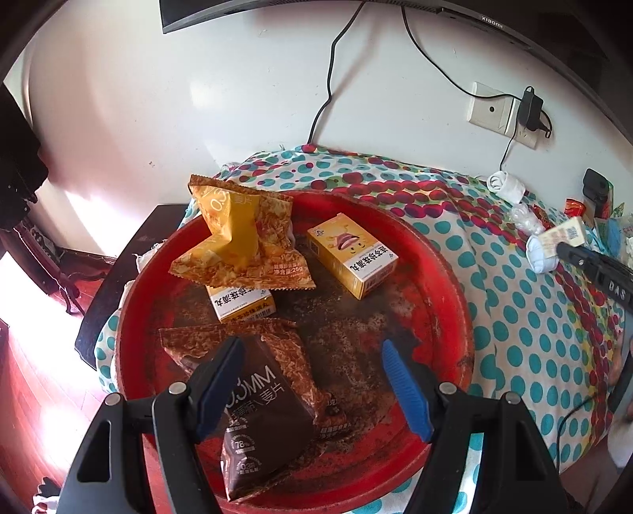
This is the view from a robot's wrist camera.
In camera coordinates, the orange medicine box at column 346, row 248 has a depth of 23 centimeters.
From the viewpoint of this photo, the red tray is 23 centimeters away.
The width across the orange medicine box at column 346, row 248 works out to 6 centimeters.
